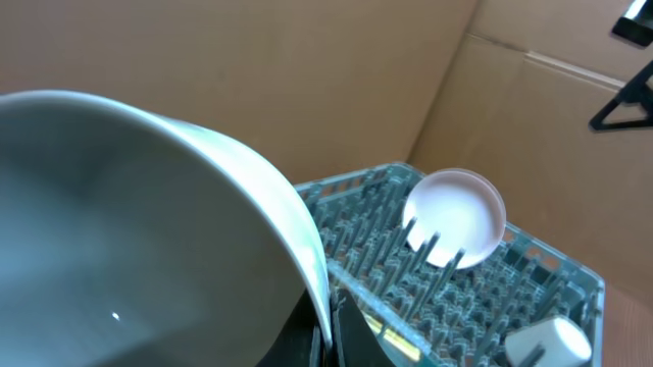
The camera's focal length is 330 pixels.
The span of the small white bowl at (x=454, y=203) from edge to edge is 18.5 cm.
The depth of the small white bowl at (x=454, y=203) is 64.7 cm.
